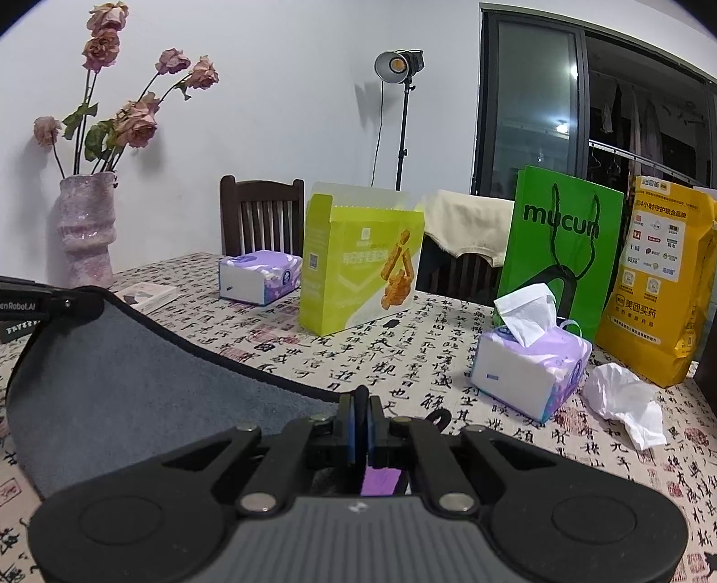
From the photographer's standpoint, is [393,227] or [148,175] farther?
[148,175]

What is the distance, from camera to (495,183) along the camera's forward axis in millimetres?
1861

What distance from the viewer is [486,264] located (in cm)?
130.3

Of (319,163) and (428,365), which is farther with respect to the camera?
(319,163)

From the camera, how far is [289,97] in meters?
1.15

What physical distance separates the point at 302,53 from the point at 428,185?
40.01 inches

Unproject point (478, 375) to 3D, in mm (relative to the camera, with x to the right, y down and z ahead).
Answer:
(130, 89, 340)

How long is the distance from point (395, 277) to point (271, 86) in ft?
3.19

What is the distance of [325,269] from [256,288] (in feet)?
0.53

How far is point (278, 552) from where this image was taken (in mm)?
39

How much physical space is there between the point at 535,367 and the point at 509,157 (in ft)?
6.25

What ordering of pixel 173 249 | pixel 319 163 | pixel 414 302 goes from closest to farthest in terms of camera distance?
1. pixel 414 302
2. pixel 173 249
3. pixel 319 163

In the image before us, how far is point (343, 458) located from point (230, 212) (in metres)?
1.04

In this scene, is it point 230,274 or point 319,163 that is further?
point 319,163

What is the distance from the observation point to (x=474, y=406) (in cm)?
30.9

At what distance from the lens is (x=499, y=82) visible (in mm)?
1663

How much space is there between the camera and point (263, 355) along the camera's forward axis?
0.38 metres

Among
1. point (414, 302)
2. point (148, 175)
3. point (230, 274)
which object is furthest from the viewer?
point (148, 175)

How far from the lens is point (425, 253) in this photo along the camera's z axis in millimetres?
1372

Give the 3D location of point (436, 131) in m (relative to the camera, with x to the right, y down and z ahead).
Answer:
(0.442, -0.933, 1.764)

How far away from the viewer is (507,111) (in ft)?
5.60

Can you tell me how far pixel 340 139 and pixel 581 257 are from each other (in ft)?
4.60

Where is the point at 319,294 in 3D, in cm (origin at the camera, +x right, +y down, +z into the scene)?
(-5.1, 0.3, 43.2)
